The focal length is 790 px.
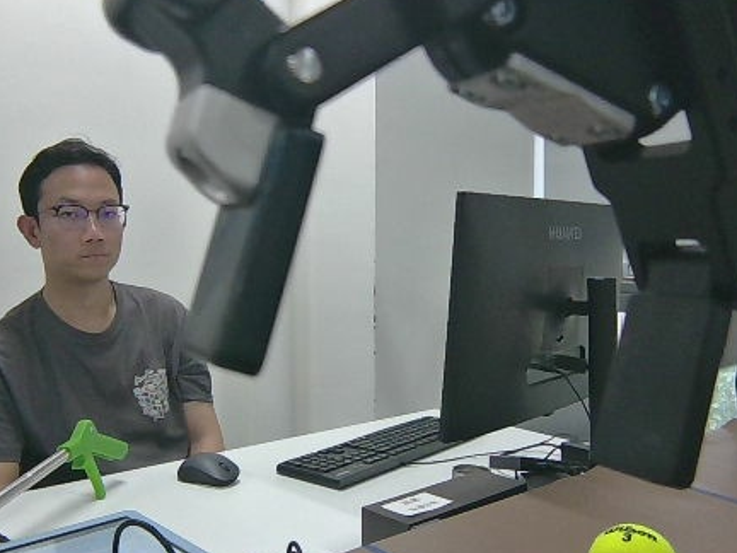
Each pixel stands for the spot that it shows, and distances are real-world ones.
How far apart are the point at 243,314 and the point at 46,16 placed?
2.555m

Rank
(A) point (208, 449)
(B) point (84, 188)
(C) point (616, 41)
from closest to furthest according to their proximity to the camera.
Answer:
(C) point (616, 41), (B) point (84, 188), (A) point (208, 449)

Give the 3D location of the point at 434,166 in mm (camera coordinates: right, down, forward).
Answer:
(211, -355, 2563)

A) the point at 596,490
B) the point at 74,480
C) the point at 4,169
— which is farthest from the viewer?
the point at 4,169

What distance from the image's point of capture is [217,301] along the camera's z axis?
4.85 inches

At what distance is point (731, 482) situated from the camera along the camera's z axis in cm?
94.7

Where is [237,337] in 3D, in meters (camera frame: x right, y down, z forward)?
(-0.020, 0.009, 0.122)

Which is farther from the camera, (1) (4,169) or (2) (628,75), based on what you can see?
(1) (4,169)

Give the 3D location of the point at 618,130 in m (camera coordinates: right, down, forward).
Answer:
(0.048, -0.028, 0.154)

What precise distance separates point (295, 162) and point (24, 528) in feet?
3.561

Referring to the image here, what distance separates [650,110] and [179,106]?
9.0 cm

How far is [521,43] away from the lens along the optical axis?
0.135 meters

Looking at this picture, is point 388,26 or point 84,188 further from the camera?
point 84,188

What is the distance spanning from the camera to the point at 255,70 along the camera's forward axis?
0.116m

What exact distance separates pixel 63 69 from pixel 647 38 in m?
2.515

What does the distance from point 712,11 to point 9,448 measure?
142.1 cm

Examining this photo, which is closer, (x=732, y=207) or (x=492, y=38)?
(x=492, y=38)

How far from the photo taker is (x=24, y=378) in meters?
1.395

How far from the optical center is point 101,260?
1428mm

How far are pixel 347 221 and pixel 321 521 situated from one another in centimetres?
147.1

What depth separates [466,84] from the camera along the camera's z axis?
14.1 cm

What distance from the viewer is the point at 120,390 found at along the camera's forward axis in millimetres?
1504

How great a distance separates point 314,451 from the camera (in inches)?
56.47
